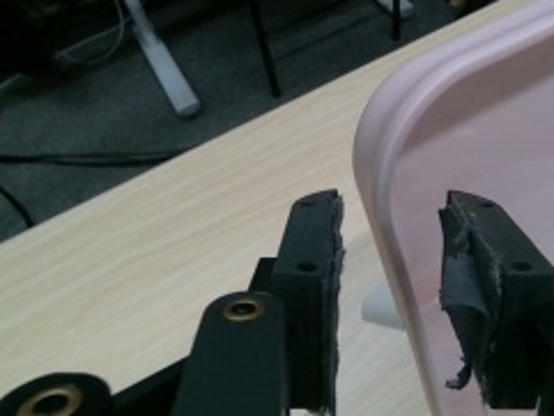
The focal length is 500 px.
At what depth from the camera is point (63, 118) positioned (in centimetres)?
158.6

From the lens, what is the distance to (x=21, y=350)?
1.312 ft

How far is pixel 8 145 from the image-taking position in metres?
1.557

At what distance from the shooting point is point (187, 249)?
42.3 cm

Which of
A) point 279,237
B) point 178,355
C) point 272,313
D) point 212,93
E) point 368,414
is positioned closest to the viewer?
point 272,313

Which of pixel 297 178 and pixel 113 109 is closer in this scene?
pixel 297 178

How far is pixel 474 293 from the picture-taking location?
0.077 m

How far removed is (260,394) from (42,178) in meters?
1.538

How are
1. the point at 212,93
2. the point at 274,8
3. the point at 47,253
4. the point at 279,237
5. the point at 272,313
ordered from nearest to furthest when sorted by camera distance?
the point at 272,313
the point at 279,237
the point at 47,253
the point at 212,93
the point at 274,8

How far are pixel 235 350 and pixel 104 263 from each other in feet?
1.297

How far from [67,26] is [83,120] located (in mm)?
502

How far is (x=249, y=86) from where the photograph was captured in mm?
1516

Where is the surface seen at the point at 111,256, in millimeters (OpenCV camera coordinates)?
(-134, 40, 435)

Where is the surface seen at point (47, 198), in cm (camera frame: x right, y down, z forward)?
(-59.3, -2.4, 140.7)

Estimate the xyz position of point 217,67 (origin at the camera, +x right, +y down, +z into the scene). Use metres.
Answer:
(-0.179, -0.436, 1.595)

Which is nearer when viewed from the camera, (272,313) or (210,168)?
(272,313)

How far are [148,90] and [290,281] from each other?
1.605 meters

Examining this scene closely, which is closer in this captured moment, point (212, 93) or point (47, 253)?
point (47, 253)

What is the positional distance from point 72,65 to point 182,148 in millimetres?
598

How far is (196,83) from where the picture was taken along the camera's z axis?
61.77 inches

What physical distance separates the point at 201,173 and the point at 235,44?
1.278 meters

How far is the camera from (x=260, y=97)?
1480mm

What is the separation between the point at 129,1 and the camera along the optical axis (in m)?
1.522
